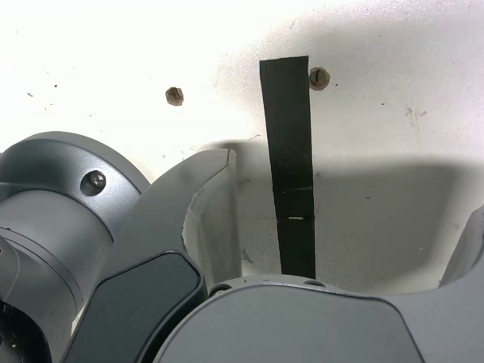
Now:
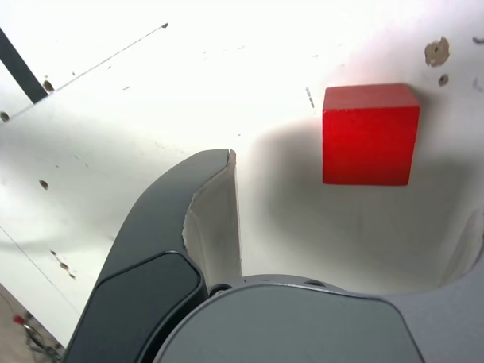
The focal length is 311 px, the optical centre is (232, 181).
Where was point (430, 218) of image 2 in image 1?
out of view
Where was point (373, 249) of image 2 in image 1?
out of view
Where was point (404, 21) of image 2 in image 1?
out of view
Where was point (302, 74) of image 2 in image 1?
out of view
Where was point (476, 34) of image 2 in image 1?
out of view
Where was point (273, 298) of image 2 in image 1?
on the gripper
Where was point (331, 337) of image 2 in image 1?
on the gripper
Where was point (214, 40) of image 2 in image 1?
out of view
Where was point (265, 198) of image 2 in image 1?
out of view
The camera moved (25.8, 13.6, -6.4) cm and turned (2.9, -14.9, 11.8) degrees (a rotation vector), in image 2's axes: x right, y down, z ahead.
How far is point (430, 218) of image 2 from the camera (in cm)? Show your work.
Same point in image 1: out of view, so can't triangulate
Depth ≈ 19.7 cm
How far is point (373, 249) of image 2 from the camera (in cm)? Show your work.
Same point in image 1: out of view, so can't triangulate
Depth ≈ 22.2 cm
